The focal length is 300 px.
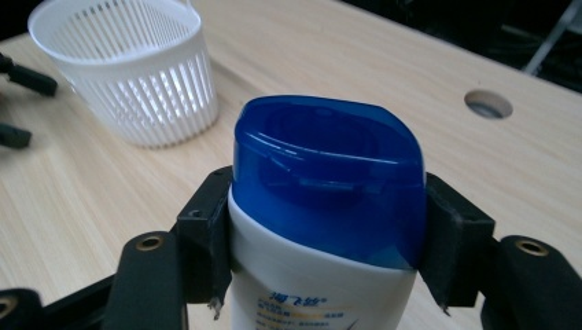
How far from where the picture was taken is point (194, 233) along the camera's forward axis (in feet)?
0.229

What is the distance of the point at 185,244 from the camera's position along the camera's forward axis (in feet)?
0.231

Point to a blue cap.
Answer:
(323,206)

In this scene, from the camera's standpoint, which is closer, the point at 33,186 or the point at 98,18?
the point at 33,186

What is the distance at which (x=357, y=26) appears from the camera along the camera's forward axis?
436mm

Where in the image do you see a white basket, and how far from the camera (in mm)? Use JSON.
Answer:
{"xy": [128, 65], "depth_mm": 224}

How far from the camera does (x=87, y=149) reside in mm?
300

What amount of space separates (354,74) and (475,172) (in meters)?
0.175

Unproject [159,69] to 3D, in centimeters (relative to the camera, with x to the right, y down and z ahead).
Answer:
(-10.4, -7.6, 23.7)

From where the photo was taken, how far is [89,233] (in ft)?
0.798

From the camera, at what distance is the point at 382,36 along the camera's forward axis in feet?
1.372

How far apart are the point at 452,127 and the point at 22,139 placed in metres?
0.430

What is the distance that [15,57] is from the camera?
40.6cm

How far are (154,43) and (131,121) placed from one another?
13.1 cm

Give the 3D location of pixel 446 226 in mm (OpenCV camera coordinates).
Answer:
(38, 15, 73)

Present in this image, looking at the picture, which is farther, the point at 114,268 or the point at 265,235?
the point at 114,268

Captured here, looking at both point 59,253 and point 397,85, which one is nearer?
point 59,253

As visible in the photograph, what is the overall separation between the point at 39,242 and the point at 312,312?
26.4 cm

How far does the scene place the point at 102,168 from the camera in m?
0.285
